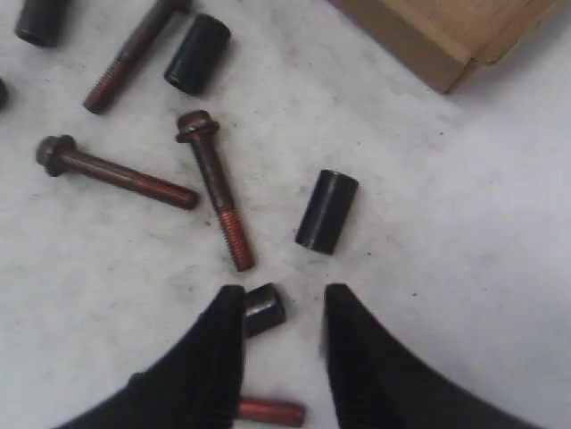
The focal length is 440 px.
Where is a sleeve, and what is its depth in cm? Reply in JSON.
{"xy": [264, 309], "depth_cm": 18.0}
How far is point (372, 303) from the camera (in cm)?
19.0
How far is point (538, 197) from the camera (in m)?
0.189
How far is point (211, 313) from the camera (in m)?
0.097
